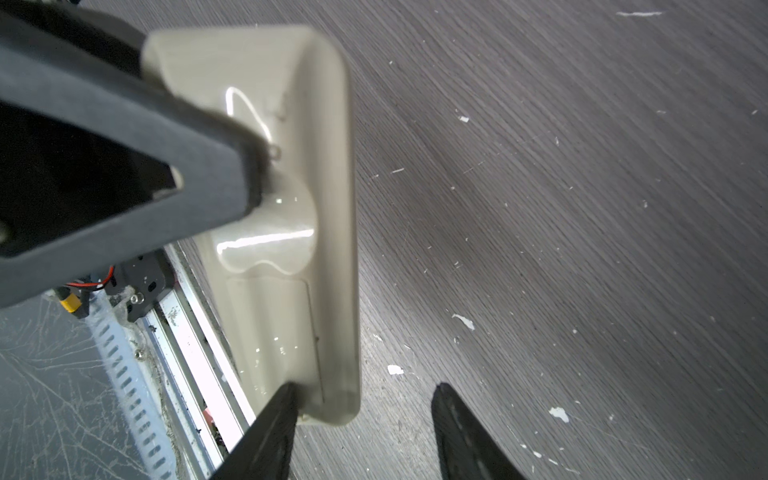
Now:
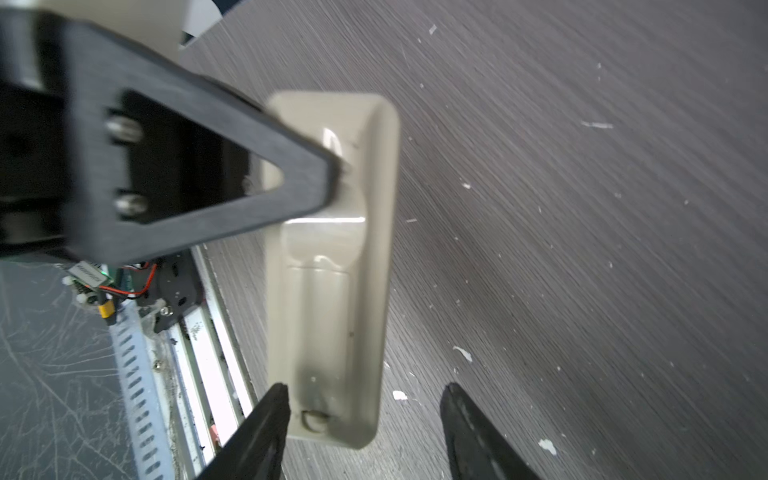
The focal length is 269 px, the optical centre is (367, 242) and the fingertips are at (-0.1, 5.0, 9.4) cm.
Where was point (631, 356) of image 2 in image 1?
[663, 312]
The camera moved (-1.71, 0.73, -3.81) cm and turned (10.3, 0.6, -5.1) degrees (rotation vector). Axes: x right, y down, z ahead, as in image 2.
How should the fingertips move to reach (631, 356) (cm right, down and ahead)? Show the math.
Same point in image 1: (663, 312)
Lens distortion: small
Without the rotation = (663, 312) rotated by (-10.3, -0.6, 5.1) degrees = (669, 394)
Shift in x = 669 - 631 = 38 px
Pixels from centre = 669 - 367 = 302 px
Depth = (focal length * move right - pixels from centre * move ahead) / shift = (269 * (-1.71) - 302 * (-3.81)) / 38 = (-459.99 - (-1150.62)) / 38 = 690.63 / 38 = 18.2 cm
Right of the camera ≈ 18.0 cm
Down from the camera ≈ 7.2 cm
Offset = (right, down, depth) - fingertips = (18.0, 7.2, 18.2) - (-0.1, 5.0, 9.4) = (18.1, 2.2, 8.8) cm
Between the fingers? no
